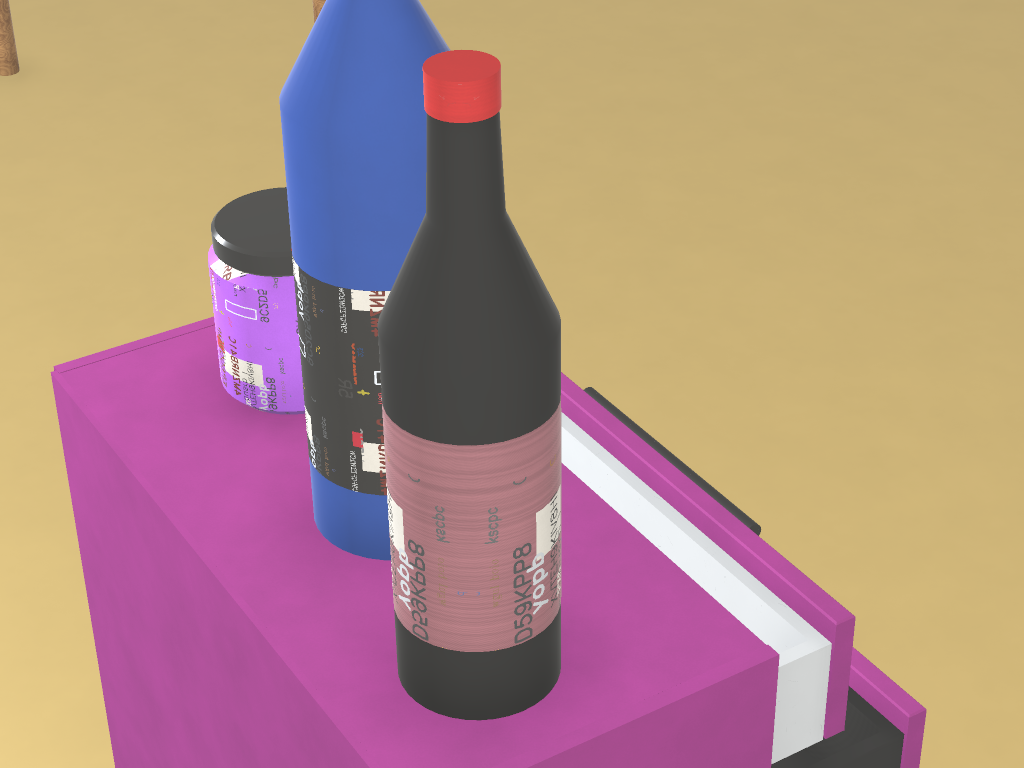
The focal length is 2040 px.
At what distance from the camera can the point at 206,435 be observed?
110.7cm

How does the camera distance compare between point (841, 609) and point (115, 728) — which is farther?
point (115, 728)

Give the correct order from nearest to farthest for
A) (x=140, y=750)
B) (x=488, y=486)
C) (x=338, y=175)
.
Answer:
(x=488, y=486) → (x=338, y=175) → (x=140, y=750)

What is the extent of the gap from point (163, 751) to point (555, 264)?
34.67 inches

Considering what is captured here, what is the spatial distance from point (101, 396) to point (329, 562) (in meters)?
0.206

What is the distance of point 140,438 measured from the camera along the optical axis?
3.628 ft

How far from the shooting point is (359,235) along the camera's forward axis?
2.997 ft

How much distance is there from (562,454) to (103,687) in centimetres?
34.8

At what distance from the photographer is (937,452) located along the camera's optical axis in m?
1.707

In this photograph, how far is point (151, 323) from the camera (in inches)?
74.75

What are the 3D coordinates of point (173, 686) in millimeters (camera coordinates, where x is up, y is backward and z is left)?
(-169, -1139, 189)

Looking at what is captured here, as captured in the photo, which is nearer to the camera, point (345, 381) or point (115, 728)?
point (345, 381)

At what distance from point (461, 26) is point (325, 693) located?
1642 mm

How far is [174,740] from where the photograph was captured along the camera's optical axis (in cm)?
117.4

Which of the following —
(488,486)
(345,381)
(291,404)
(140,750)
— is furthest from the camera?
(140,750)

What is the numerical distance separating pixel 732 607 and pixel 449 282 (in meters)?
0.318

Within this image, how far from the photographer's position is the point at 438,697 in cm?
91.3

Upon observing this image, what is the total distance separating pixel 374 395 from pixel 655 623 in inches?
6.76

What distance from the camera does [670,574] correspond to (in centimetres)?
100.1

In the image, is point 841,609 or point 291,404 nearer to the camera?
point 841,609

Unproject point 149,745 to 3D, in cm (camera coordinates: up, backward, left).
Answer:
(-21.8, -123.0, 21.9)

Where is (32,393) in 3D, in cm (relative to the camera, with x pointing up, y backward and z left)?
(-0.8, -180.2, 42.3)

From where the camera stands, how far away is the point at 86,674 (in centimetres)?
148.7
